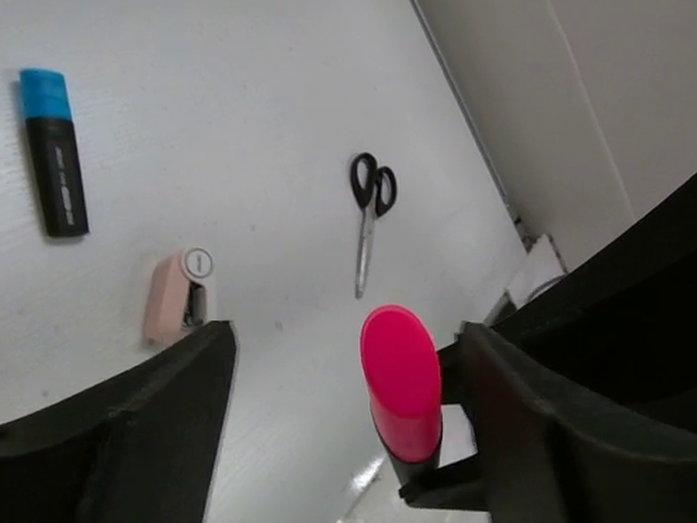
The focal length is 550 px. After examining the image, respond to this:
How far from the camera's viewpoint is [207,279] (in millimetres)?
379

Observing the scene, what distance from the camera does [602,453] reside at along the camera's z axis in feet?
0.20

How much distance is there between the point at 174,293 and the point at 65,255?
0.225 ft

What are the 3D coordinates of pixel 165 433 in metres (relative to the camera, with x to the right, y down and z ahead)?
(-0.033, 0.031, 0.100)

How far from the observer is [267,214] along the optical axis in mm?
468

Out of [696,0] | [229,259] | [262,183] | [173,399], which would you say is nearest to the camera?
[173,399]

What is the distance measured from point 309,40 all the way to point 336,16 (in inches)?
2.71

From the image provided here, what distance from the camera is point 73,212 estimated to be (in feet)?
1.11

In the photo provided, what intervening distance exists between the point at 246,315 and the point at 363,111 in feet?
0.94

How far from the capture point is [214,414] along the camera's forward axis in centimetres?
13.1

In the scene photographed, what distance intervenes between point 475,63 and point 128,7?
1.742 ft

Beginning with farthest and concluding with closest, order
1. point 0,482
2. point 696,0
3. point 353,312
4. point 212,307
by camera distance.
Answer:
point 696,0 → point 353,312 → point 212,307 → point 0,482

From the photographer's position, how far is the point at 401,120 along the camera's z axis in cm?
65.8

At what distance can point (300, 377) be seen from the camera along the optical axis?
448 millimetres

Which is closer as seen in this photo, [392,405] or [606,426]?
[606,426]

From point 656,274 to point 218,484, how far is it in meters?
0.32

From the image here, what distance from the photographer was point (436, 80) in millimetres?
747

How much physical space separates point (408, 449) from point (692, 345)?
0.10 m

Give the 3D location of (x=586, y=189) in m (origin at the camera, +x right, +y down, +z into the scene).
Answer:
(0.351, -0.107, 0.798)

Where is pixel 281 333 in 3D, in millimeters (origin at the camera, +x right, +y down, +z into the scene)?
(-54, 59, 446)

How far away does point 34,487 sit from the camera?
2.43 inches

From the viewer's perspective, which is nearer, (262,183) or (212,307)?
(212,307)

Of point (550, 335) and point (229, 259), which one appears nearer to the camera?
point (550, 335)
